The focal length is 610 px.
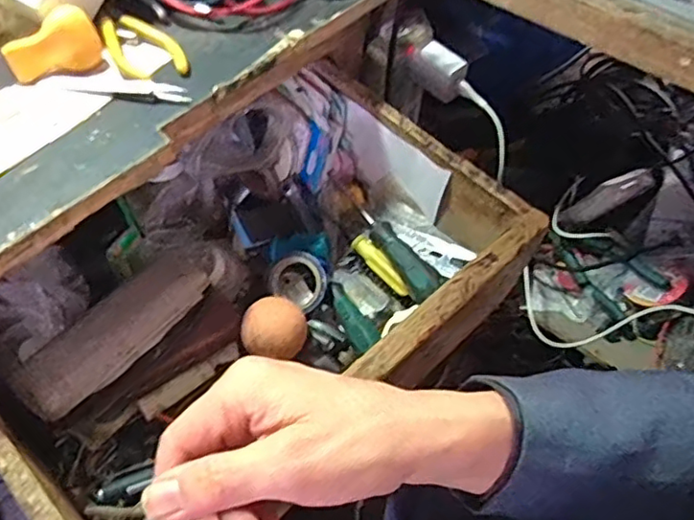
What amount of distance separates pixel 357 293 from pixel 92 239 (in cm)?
22.8

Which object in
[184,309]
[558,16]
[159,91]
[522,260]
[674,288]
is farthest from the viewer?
[674,288]

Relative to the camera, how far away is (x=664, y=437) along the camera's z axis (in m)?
0.318

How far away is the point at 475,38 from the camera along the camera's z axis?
0.822 meters

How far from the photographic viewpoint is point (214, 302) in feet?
1.559

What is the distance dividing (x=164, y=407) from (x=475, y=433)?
0.257 m

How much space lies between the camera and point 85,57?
1.306ft

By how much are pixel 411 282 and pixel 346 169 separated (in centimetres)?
13.7

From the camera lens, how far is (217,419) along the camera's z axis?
0.271 meters

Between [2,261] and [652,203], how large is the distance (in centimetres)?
71.6

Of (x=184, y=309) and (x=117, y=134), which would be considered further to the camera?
(x=184, y=309)

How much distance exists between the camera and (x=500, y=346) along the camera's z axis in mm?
1038

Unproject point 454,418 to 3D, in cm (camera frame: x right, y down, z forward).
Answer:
(4.9, 7.4, 28.3)

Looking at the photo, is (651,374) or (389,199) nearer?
(651,374)

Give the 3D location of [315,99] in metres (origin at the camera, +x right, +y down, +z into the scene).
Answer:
(-0.029, -0.140, 0.542)

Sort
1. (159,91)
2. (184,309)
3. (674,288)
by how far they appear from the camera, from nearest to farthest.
1. (159,91)
2. (184,309)
3. (674,288)

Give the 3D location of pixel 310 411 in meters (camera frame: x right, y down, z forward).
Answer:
(-0.017, 0.066, 0.262)

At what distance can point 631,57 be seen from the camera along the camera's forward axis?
49.0 centimetres

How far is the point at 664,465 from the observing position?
1.020 ft

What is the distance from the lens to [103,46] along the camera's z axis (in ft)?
1.328

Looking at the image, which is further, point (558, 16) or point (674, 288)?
point (674, 288)

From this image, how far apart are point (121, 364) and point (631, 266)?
619mm

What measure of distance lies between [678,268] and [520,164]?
22.7 centimetres
